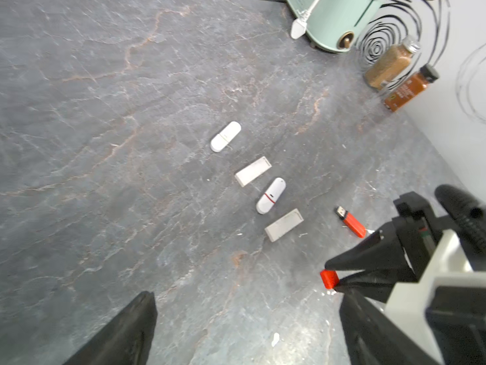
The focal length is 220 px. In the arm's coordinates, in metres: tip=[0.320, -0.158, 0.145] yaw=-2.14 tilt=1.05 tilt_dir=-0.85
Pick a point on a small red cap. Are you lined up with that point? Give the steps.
Small red cap: at (329, 274)
Going straight down, the gripper lands at: (183, 306)
Gap right in the image ~ 0.137 m
Gap up in the image ~ 0.026 m
Image right, in the arm's axes = (cos(yaw), sin(yaw)) = (cos(-2.14), sin(-2.14)) = (-0.539, -0.842)
Image up, in the arm's axes = (-sin(yaw), cos(yaw)) = (0.842, -0.539)
Move = gap right * image right + gap up * image up = 0.137 * (-0.539, -0.842) + 0.026 * (0.842, -0.539) = (-0.052, -0.129) m
Target = tip + move = (0.320, -0.158) + (-0.052, -0.129) = (0.268, -0.287) m
Distance to move = sqrt((-0.052)**2 + (-0.129)**2) = 0.139 m
Lined up (within 0.02 m)? 0.139 >= 0.02, so no
